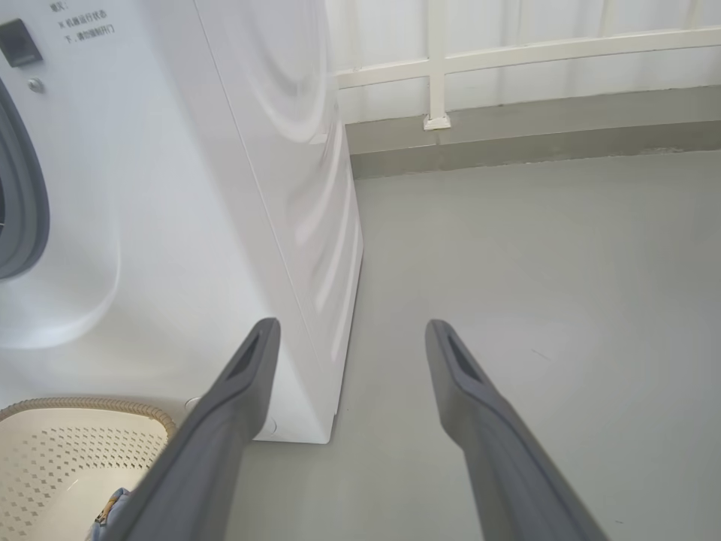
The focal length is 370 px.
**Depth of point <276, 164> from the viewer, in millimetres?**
Roughly 326 millimetres from the viewpoint.

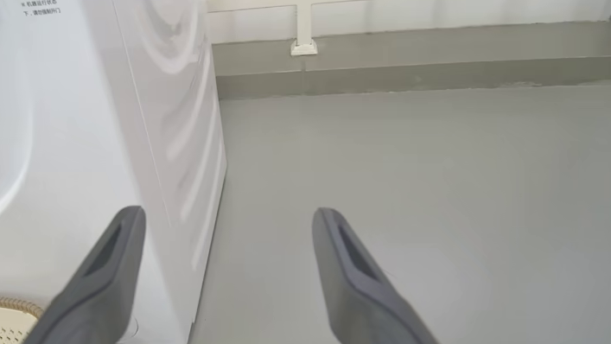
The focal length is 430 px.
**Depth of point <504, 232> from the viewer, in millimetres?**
Roughly 767 millimetres from the viewpoint.

